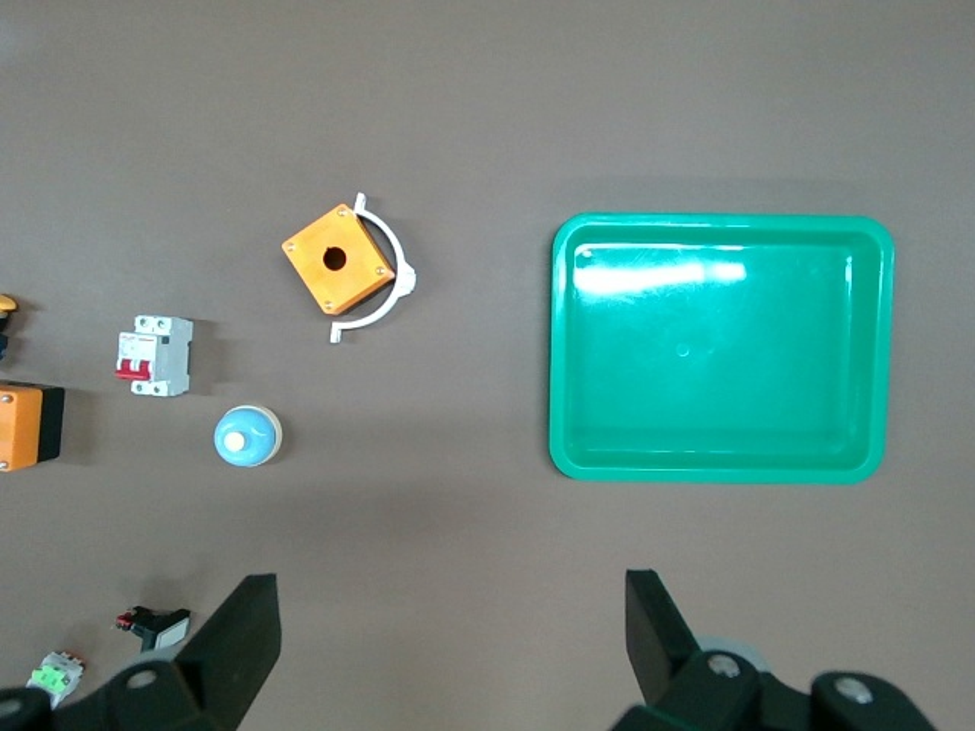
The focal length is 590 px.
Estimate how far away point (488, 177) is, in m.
0.597
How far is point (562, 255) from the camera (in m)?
0.572
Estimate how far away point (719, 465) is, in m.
0.594
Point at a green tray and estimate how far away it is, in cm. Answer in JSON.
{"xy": [722, 341], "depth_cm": 60.2}
